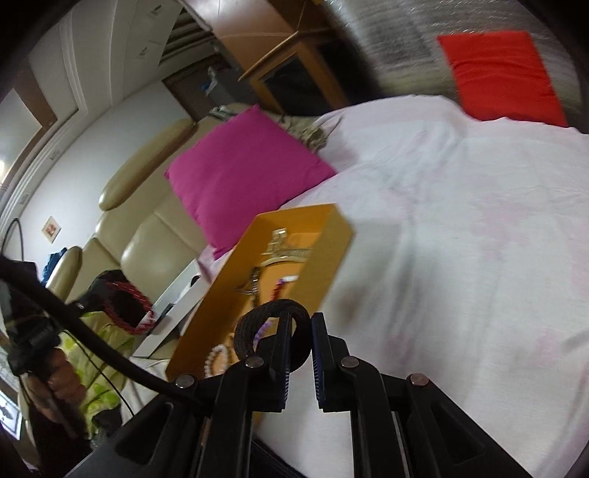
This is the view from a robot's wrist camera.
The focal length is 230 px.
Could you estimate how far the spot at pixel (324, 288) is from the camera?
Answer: Its depth is about 29.4 cm.
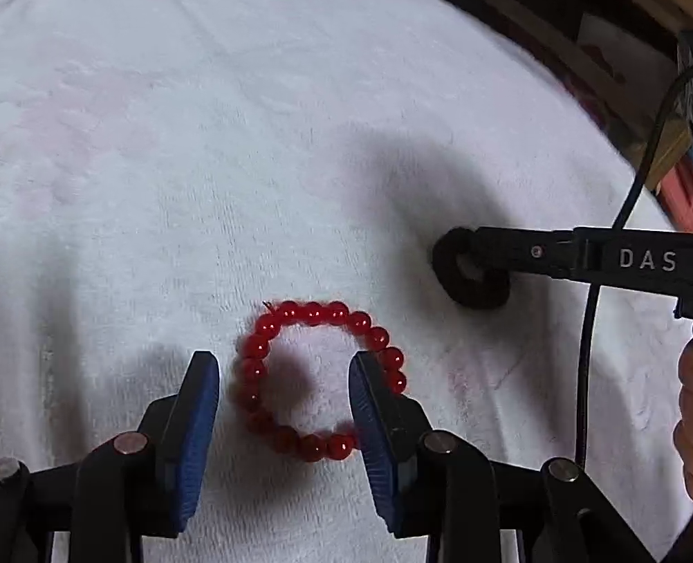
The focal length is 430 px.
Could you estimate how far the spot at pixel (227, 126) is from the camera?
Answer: Its depth is about 20.4 cm.
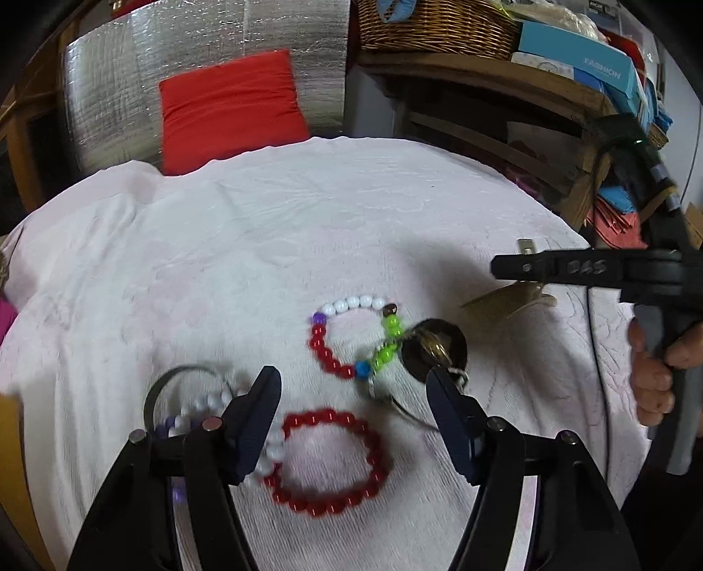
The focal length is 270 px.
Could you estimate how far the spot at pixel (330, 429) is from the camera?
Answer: Its depth is about 13.3 cm.
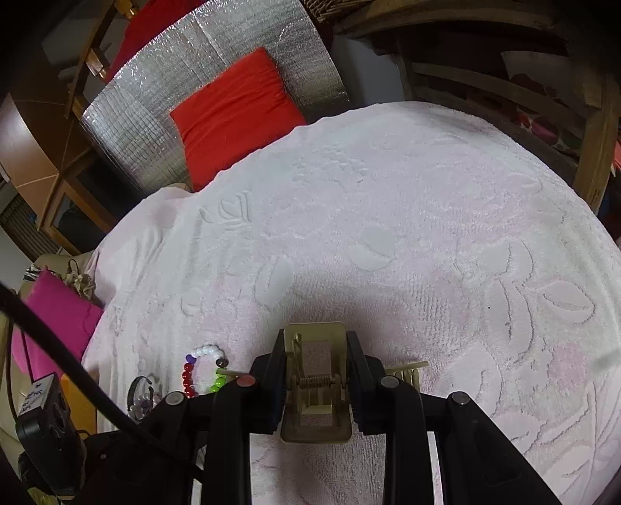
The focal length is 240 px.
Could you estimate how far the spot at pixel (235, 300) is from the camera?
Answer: Its depth is about 23.4 cm.
